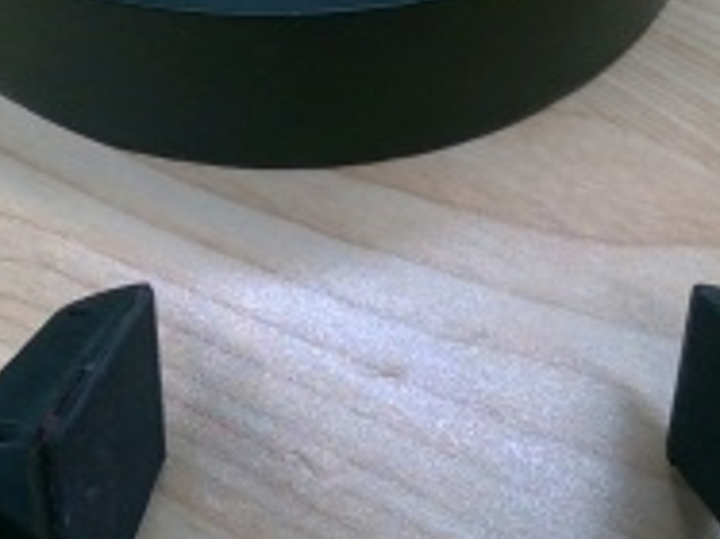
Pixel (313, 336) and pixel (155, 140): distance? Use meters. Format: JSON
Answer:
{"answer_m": 0.039}
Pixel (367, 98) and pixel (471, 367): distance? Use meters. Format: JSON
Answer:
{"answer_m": 0.039}
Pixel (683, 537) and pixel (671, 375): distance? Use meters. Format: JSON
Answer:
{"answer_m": 0.021}
